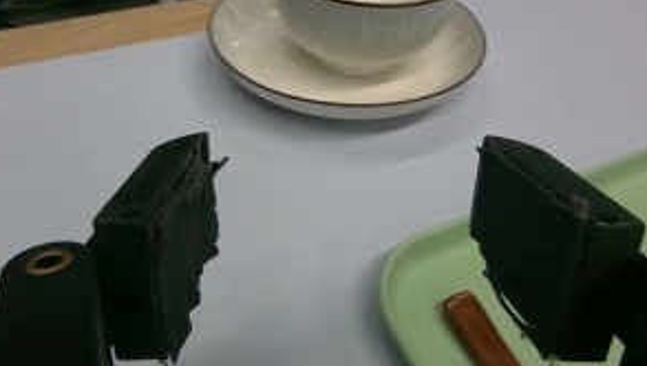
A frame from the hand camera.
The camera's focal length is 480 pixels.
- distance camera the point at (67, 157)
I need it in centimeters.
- About 26.0 cm from the camera.
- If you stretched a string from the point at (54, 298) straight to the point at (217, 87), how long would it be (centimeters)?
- ~26.5 cm
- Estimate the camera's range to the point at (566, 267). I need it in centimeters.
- Approximately 7.8 cm.
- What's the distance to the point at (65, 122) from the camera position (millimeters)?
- Maybe 279 mm.
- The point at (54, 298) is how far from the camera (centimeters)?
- About 6.1 cm from the camera.
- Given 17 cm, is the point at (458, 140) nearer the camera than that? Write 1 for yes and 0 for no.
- 0
